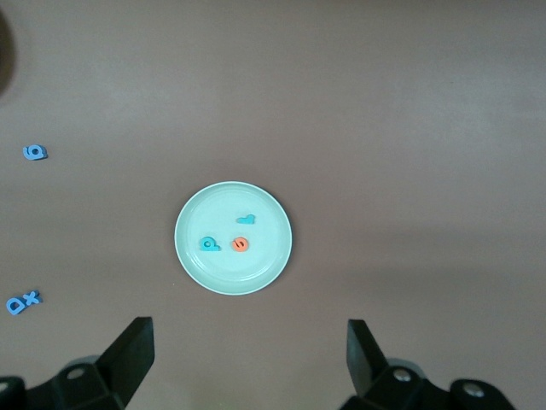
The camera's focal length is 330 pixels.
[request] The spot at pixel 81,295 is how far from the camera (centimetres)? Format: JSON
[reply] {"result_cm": 60.9}
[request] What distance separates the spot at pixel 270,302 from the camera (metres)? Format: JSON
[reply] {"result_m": 0.603}
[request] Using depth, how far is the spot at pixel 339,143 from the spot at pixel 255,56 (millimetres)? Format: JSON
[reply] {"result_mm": 196}
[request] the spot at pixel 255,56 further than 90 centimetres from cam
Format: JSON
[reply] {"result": false}
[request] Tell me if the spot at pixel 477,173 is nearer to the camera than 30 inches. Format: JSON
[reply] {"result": true}
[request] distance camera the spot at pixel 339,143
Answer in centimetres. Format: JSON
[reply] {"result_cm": 55.2}
